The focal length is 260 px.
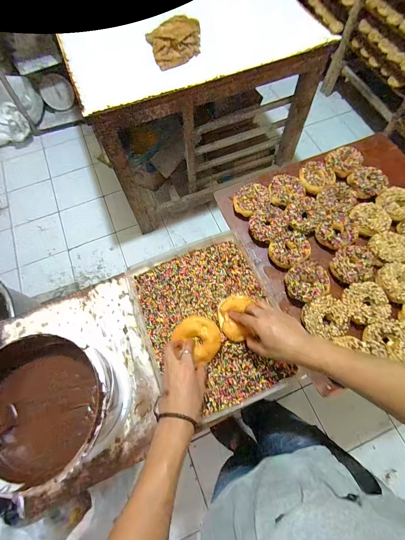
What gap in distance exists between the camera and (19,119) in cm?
204.8

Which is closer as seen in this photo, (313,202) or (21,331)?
(21,331)

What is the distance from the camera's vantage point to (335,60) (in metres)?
2.10

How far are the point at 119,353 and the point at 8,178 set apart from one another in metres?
2.11

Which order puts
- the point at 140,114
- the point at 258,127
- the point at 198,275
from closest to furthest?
1. the point at 198,275
2. the point at 140,114
3. the point at 258,127

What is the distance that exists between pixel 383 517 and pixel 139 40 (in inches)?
60.97

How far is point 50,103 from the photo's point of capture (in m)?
2.20

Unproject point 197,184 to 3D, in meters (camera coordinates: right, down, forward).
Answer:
(-0.028, -0.510, 1.569)

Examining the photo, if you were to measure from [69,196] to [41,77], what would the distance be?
3.525 feet

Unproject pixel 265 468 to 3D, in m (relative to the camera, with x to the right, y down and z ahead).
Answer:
(0.123, 0.385, 0.511)

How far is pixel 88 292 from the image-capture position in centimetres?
65.3

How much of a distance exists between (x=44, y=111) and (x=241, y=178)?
6.065ft

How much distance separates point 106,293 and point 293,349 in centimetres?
45.1

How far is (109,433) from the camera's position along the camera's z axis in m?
0.52

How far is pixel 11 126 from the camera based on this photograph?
2.00 m

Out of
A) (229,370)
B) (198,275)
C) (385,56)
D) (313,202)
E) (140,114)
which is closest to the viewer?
(229,370)

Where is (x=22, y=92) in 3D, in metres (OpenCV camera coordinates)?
(-1.420, -1.399, 2.083)

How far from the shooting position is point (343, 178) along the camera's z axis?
28.81 inches

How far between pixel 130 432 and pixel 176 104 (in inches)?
43.44

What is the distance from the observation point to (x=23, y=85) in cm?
209.0

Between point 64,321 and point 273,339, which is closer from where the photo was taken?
point 273,339

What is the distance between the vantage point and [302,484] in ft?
1.39

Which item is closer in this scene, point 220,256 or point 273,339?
point 273,339
